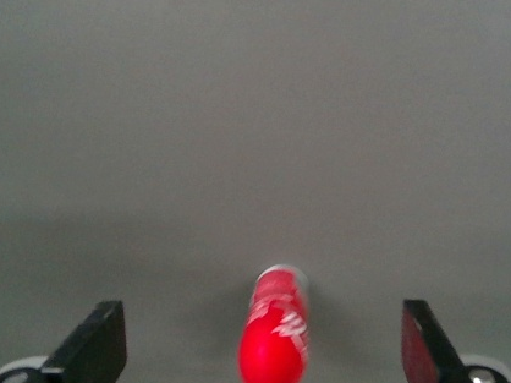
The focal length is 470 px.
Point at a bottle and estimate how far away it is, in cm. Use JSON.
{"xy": [273, 348], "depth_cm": 31.9}
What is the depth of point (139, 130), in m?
0.426
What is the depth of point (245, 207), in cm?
43.6
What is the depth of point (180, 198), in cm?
43.6
